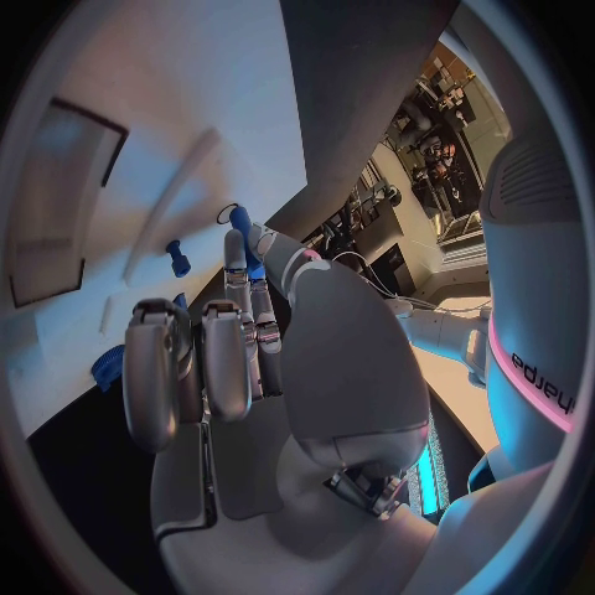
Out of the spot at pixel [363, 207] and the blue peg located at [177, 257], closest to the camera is the blue peg located at [177, 257].
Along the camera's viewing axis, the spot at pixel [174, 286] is 15.7 centimeters out.
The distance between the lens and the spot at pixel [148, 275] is 10.5 centimeters.
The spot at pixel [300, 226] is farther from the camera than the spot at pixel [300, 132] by 30.8 centimeters.
